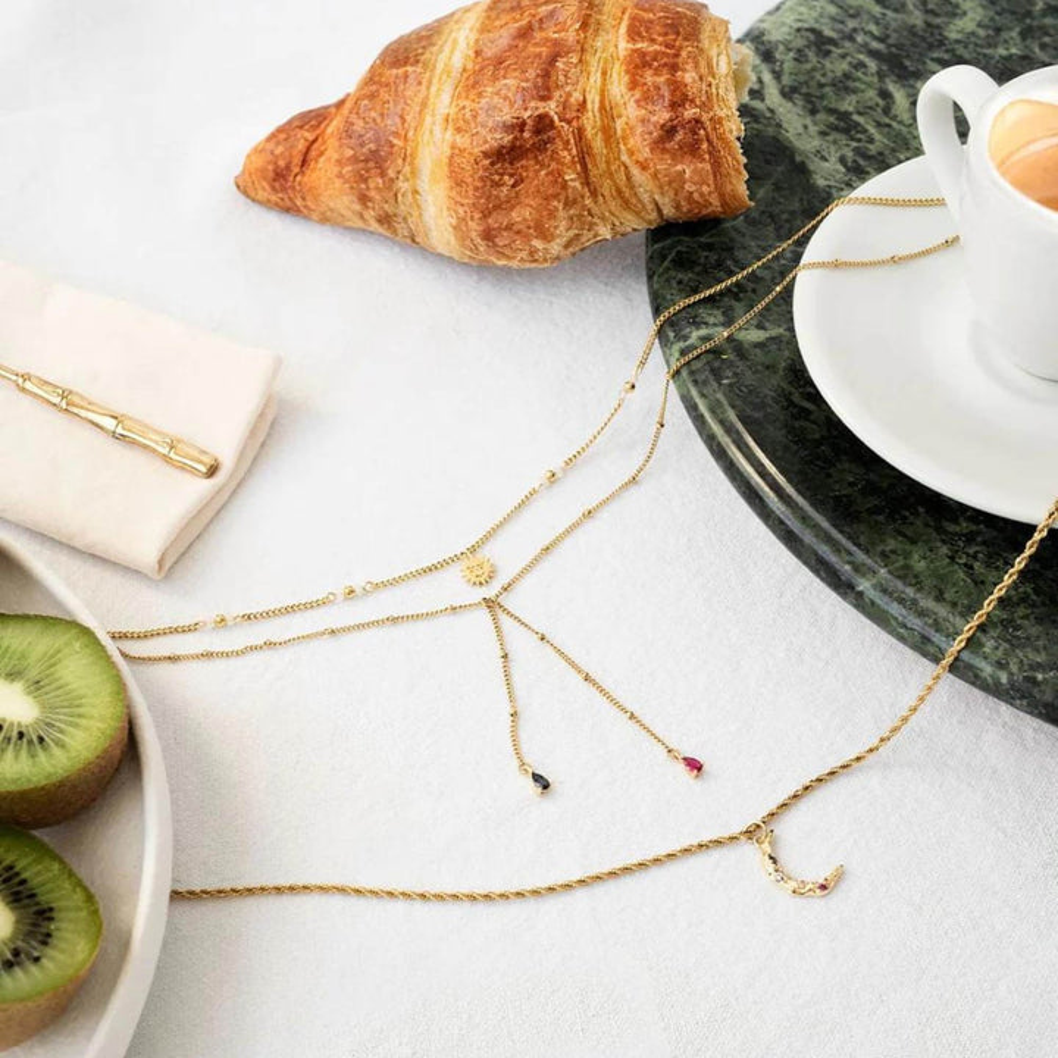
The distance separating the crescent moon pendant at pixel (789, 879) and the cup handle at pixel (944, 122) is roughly 7 inches.
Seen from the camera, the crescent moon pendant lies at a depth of 19 inches.
